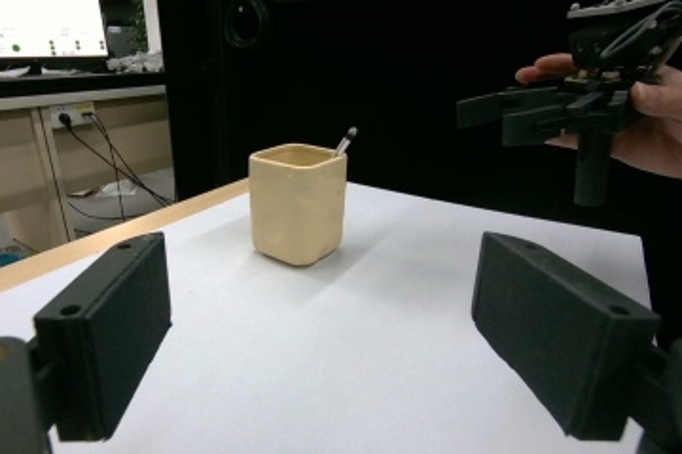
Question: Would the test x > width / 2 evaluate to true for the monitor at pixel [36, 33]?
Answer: No.

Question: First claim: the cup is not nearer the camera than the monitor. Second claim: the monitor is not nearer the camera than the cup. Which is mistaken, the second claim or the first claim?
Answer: The first claim.

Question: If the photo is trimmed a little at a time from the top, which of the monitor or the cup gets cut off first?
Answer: The monitor.

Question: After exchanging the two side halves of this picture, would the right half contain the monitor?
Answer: Yes.

